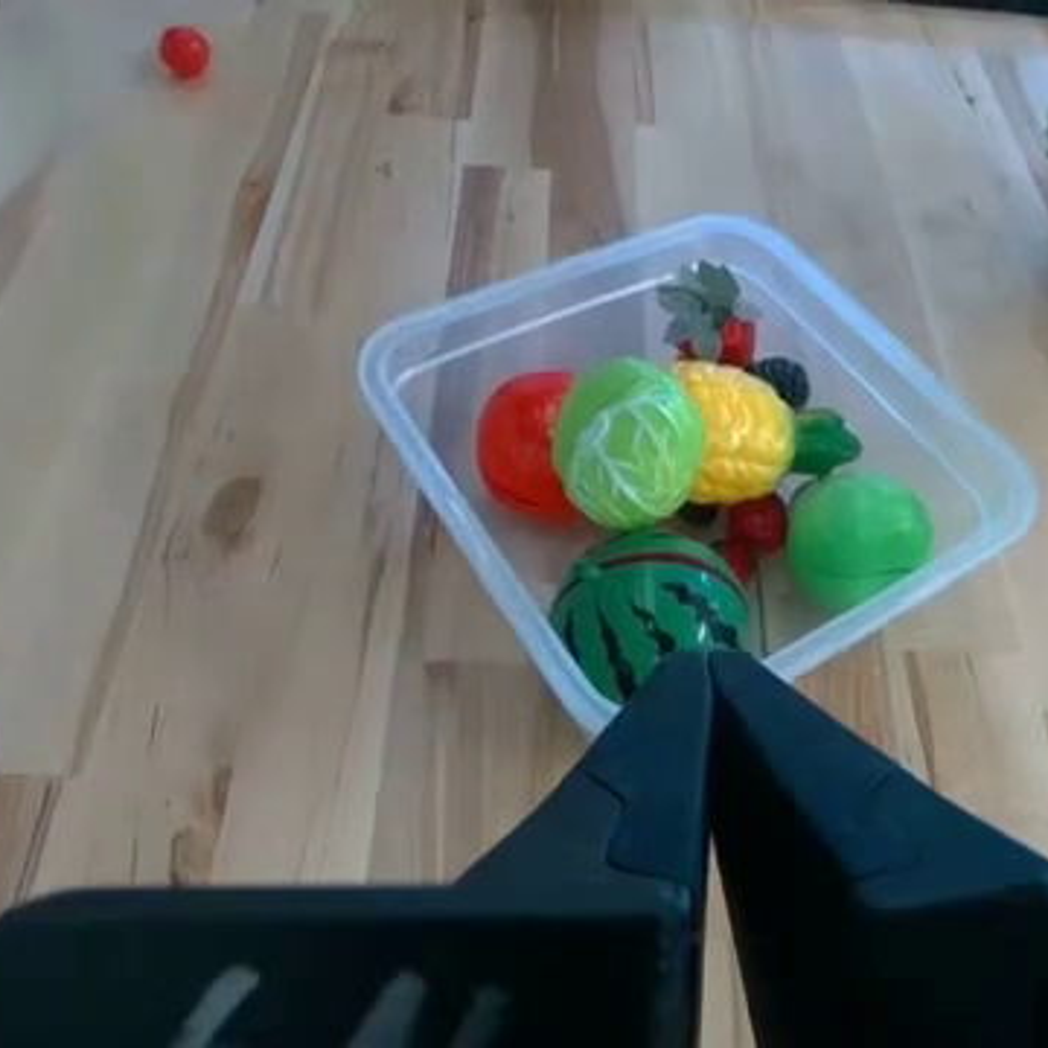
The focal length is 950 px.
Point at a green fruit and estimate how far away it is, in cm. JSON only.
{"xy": [630, 426], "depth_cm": 28.4}
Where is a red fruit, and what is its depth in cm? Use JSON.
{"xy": [184, 48], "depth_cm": 52.0}
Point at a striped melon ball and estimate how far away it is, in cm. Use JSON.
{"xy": [650, 598], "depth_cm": 27.6}
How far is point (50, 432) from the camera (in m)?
0.373
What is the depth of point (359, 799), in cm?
29.9
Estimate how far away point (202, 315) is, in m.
0.422
